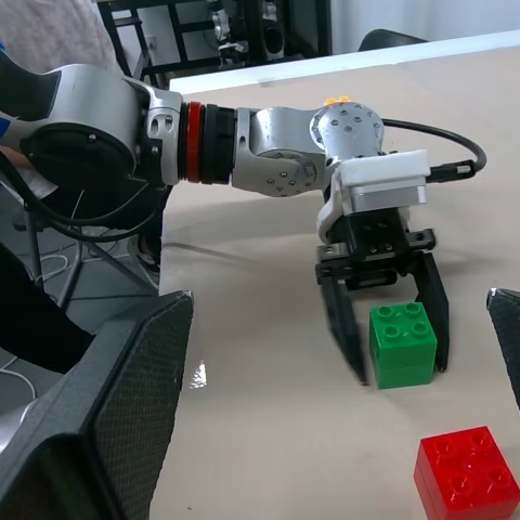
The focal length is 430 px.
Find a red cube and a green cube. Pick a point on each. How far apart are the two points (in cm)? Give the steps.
Red cube: at (463, 477), depth: about 16.7 cm
Green cube: at (403, 338), depth: about 22.7 cm
Difference in the image plane: about 4.5 cm
Depth difference = 22.7 - 16.7 = 6.0 cm
Total distance = sqrt(difference in the image plane^2 + depth difference^2) = sqrt(4.5^2 + 6.0^2) = 7.5 cm
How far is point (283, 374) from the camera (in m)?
0.26
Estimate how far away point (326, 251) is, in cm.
28.3
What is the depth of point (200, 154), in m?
0.30
